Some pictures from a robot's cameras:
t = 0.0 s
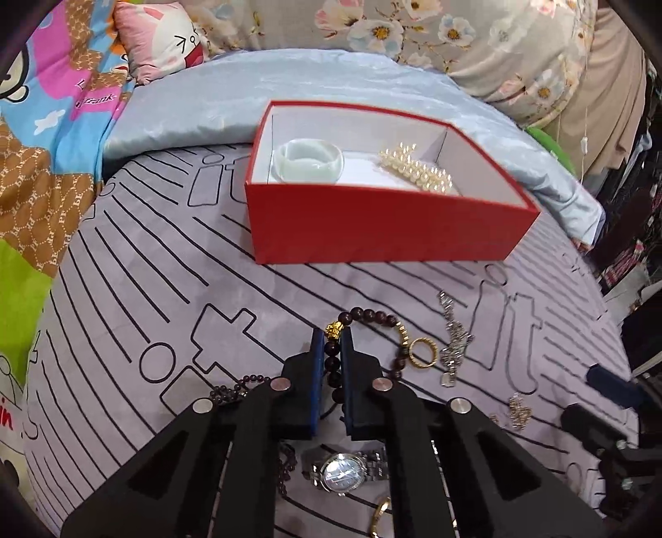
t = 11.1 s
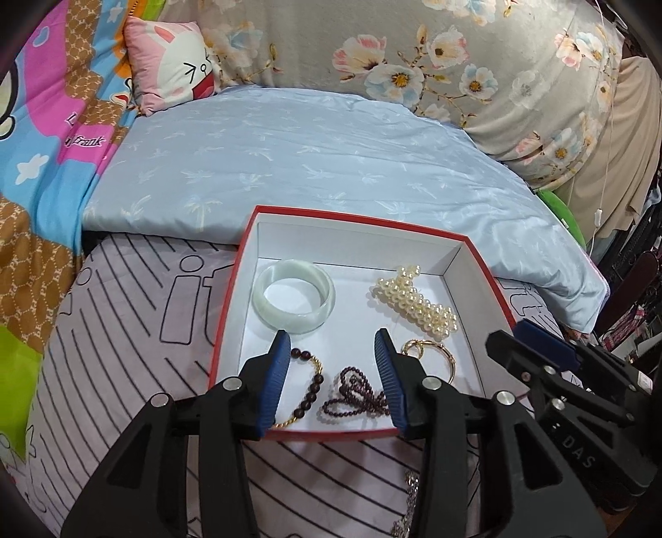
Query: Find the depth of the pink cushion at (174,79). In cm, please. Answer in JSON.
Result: {"answer_cm": 47.0}
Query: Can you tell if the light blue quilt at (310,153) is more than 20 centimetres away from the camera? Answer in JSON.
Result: {"answer": true}
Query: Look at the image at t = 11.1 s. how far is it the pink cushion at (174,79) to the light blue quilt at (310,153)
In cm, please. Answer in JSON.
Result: {"answer_cm": 55.0}
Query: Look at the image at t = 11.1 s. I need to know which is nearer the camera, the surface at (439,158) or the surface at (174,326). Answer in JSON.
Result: {"answer": "surface at (174,326)"}
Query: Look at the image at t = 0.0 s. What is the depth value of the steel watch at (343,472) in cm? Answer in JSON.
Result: {"answer_cm": 9.8}
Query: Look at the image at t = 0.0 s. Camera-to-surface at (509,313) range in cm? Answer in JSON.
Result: {"answer_cm": 17.2}
